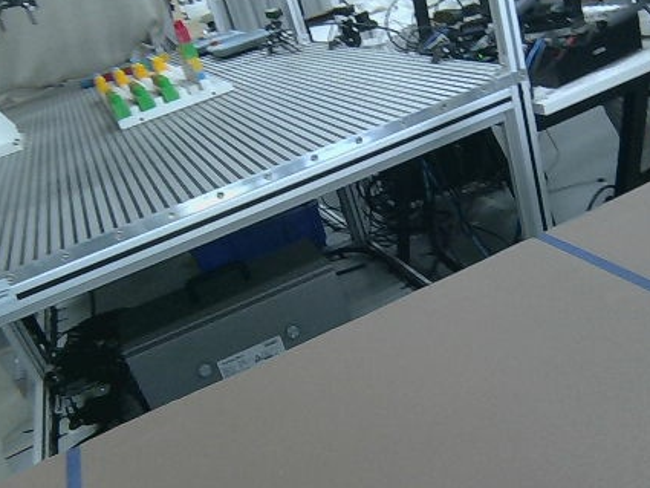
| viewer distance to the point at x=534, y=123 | 1.3 m. |
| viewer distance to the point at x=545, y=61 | 1.3 m. |
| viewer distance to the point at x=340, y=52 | 1.9 m. |
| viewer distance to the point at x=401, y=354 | 0.5 m. |
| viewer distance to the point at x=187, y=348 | 1.4 m. |
